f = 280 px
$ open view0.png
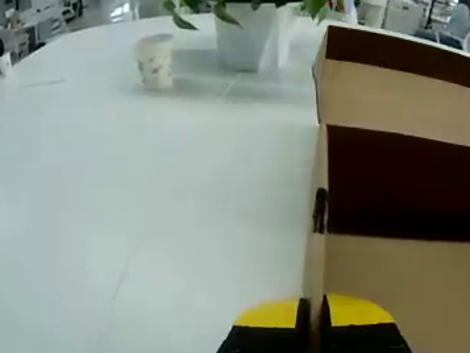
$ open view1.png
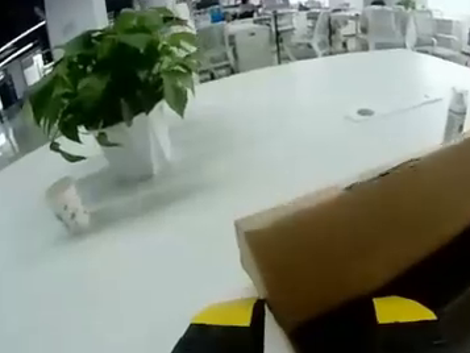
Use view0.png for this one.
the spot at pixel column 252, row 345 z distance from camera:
73 mm
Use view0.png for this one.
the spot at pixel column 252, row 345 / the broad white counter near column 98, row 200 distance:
251 mm
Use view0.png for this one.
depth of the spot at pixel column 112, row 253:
224 mm
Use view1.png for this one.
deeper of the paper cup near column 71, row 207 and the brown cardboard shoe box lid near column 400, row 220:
the paper cup
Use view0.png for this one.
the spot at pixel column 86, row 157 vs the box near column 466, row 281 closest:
the box near column 466, row 281
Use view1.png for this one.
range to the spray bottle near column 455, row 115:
340 mm
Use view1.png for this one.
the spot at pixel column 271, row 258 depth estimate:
93 mm
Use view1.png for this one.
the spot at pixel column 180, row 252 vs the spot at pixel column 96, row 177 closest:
the spot at pixel column 180, row 252
